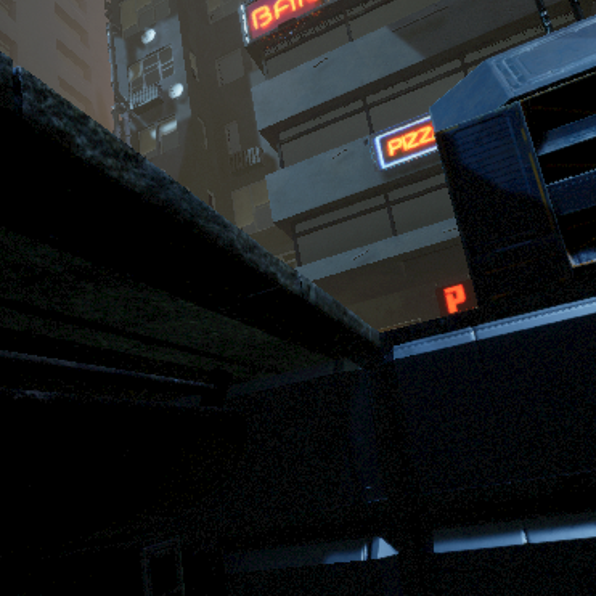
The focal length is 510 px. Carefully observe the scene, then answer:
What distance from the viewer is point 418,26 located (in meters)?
14.3

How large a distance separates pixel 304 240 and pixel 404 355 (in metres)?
12.0

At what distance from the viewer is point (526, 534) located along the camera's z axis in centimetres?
223

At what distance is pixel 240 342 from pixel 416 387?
98 cm

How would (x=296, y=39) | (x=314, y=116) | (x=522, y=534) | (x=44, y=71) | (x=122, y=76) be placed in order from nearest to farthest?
1. (x=522, y=534)
2. (x=314, y=116)
3. (x=296, y=39)
4. (x=122, y=76)
5. (x=44, y=71)

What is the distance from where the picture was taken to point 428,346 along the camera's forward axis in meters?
2.61

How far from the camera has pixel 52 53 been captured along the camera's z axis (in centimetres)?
3459

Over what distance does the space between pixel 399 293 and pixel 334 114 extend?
18.0ft

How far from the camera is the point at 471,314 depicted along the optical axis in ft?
9.68

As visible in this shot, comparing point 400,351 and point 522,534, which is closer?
point 522,534

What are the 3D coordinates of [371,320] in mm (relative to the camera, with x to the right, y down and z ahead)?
(2310, 755, 15937)

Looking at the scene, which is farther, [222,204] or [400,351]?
[222,204]

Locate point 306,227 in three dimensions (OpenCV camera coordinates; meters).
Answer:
(0.24, -1.91, 14.59)

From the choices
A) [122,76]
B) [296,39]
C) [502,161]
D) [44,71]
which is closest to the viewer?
[502,161]

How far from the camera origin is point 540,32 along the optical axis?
1323 cm

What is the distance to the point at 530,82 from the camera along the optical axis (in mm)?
3333

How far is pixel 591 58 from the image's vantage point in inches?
127

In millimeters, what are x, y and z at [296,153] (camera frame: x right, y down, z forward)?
(-31, -4120, 15320)

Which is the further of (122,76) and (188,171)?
(122,76)

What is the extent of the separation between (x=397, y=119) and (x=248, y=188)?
6.65m

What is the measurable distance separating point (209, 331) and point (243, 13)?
16862mm

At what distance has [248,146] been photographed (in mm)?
19441

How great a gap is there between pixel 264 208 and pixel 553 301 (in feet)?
53.8
